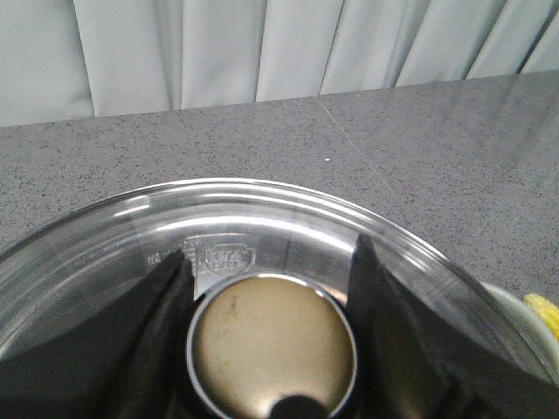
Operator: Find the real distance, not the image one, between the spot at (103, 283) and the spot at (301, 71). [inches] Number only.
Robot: 16.2
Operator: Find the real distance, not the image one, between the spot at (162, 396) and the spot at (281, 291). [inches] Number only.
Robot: 1.4
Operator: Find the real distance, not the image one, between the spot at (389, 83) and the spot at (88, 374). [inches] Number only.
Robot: 24.4
